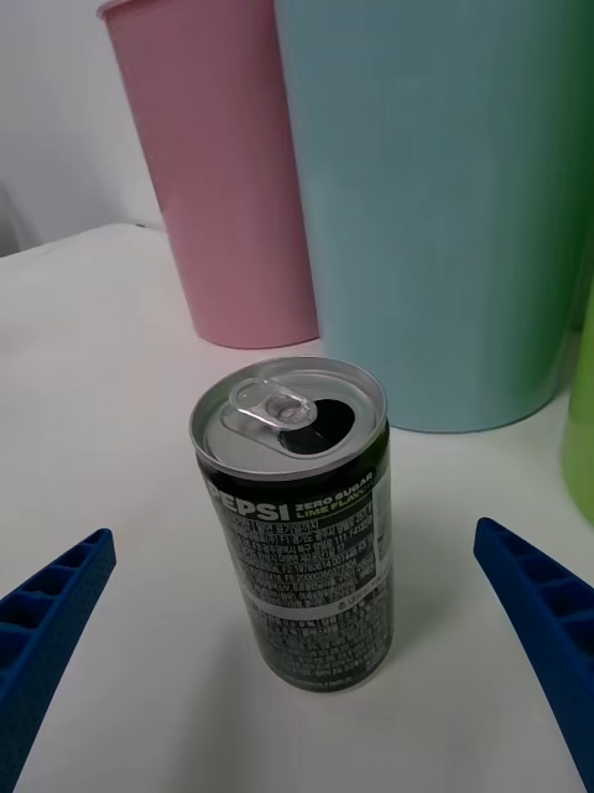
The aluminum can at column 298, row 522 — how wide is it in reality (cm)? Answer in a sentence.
For the aluminum can at column 298, row 522, the width is 4.7 centimeters.
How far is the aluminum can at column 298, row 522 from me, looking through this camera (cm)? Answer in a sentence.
The aluminum can at column 298, row 522 sits 11.6 centimeters from the camera.
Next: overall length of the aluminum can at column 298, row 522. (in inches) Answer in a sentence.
Measured end to end, the aluminum can at column 298, row 522 is approximately 4.4 inches.
